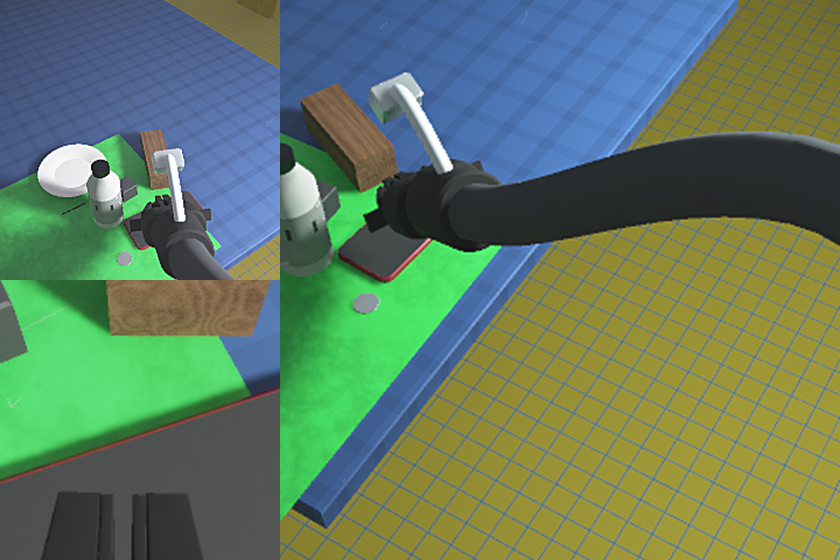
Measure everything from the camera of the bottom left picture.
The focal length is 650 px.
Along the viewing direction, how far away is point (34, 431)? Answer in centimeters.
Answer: 20.4 centimeters.
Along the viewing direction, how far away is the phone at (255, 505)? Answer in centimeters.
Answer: 18.7 centimeters.
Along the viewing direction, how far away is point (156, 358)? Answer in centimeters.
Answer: 21.3 centimeters.
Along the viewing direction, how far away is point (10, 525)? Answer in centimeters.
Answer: 18.4 centimeters.
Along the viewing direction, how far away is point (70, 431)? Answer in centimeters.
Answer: 20.4 centimeters.
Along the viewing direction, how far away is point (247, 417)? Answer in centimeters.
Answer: 19.7 centimeters.
